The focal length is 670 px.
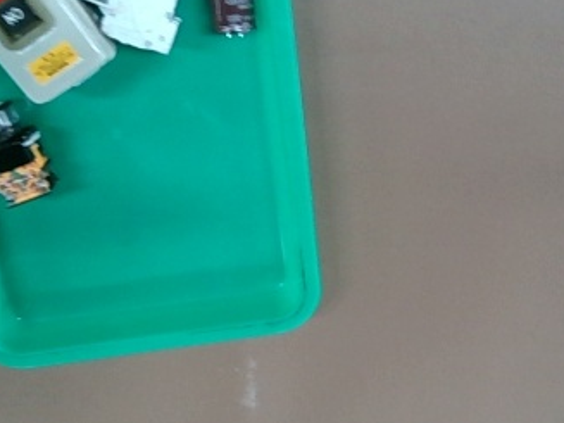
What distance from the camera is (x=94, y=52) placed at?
16.23 inches

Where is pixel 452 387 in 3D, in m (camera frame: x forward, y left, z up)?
(0.592, -0.153, -0.158)

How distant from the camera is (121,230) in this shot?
51.0 centimetres

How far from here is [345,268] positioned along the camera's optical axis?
53.7 centimetres

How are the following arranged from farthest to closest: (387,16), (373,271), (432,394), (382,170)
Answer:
(432,394)
(373,271)
(382,170)
(387,16)

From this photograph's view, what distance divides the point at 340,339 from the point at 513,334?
15.3cm

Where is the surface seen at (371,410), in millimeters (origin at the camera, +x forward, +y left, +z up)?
(594, -80, -177)

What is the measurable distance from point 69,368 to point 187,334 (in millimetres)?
111

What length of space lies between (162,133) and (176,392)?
227 mm

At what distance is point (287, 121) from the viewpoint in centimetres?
45.9

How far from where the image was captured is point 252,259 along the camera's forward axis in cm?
52.6

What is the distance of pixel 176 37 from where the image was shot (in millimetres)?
457

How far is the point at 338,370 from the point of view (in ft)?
1.886

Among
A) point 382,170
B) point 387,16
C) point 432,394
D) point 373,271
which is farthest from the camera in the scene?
point 432,394

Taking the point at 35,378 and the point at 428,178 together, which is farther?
the point at 35,378

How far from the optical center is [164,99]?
1.554ft

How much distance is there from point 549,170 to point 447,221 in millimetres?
90

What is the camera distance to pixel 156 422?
582 mm

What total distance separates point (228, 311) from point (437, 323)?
0.179m

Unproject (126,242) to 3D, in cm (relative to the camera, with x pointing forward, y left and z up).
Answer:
(51.4, 11.7, -2.4)

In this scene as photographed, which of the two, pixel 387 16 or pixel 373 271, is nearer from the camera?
pixel 387 16

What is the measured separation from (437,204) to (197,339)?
8.44 inches

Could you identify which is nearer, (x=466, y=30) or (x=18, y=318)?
(x=466, y=30)
